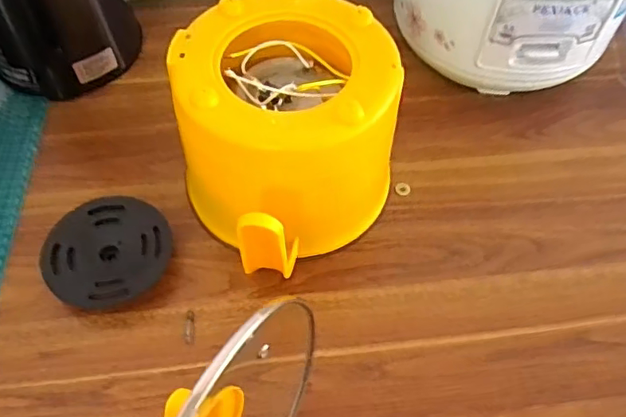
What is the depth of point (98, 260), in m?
0.40
